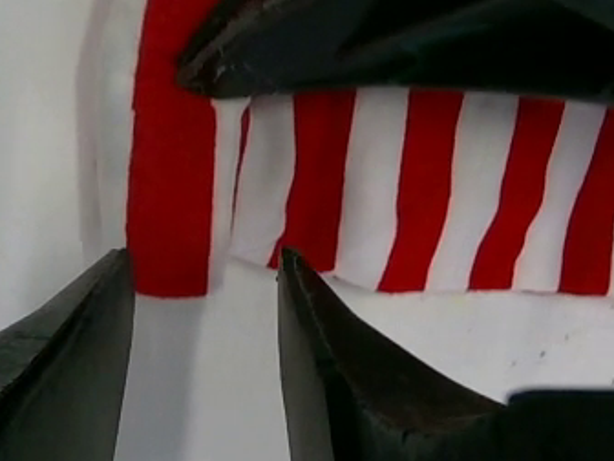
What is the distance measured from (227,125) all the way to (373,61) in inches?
1.54

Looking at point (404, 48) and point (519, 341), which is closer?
point (404, 48)

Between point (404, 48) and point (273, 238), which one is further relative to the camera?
point (273, 238)

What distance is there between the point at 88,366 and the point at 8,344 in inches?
0.56

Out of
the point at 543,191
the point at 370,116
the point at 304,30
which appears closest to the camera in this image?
the point at 304,30

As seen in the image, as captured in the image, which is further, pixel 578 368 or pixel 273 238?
pixel 578 368

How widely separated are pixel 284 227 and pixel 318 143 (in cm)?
2.4

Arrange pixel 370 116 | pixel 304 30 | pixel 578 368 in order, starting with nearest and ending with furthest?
pixel 304 30 < pixel 370 116 < pixel 578 368

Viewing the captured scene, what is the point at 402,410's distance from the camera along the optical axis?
2.91 inches

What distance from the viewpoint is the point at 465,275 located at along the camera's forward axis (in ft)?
0.711

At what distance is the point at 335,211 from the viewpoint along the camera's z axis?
0.195 meters

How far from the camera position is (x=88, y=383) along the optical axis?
10.4 cm

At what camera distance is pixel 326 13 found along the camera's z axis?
0.128 metres

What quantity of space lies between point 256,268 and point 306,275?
0.233 feet

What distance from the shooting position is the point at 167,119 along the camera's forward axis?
0.161m

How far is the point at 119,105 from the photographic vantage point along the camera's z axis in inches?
6.29

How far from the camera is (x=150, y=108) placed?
0.159m

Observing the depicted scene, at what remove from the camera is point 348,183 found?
7.61 inches

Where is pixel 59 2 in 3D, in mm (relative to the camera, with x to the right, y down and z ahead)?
(-58, -53, 159)

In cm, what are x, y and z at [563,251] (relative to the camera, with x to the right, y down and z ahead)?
(7.6, 0.6, 22.5)

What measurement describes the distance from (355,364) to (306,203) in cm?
10.5

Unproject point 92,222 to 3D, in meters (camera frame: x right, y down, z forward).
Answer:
(-0.055, -0.002, 0.179)

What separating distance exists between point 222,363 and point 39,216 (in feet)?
0.217
